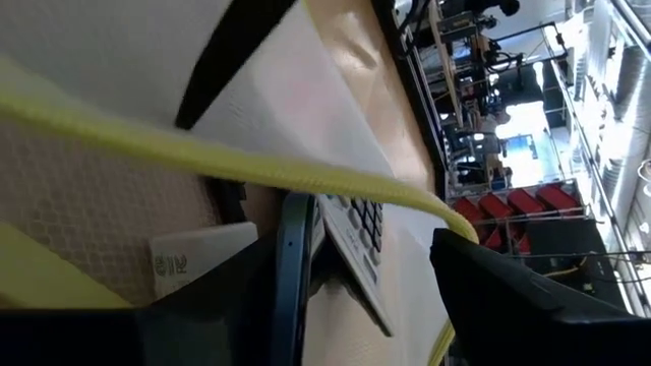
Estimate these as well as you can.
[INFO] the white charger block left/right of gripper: Left.
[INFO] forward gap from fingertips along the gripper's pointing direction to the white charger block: 1.8 centimeters.
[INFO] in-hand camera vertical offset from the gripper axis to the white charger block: 1.7 centimeters down.
